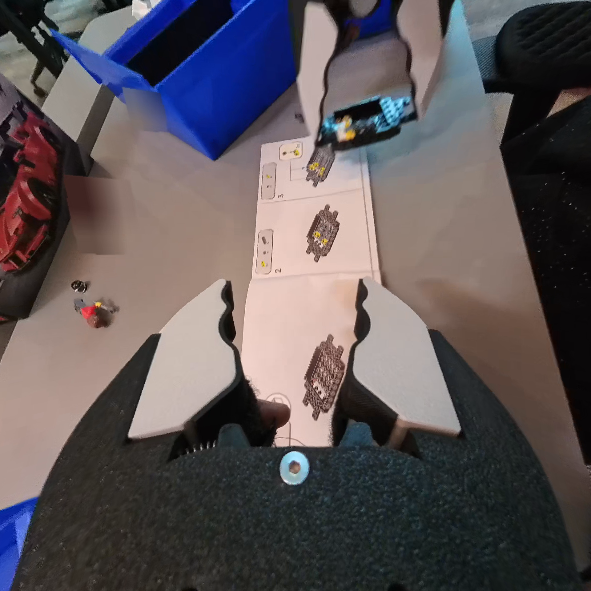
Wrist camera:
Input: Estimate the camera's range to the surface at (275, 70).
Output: 31.6 cm
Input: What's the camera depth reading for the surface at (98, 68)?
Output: 33.2 cm
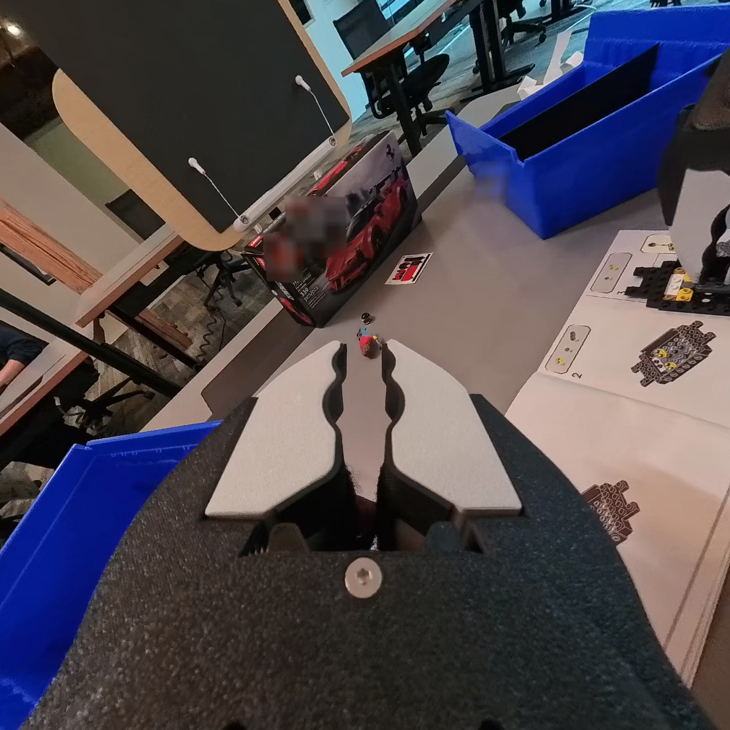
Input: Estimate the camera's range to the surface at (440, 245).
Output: 45.4 cm
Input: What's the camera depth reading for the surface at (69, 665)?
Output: 4.5 cm
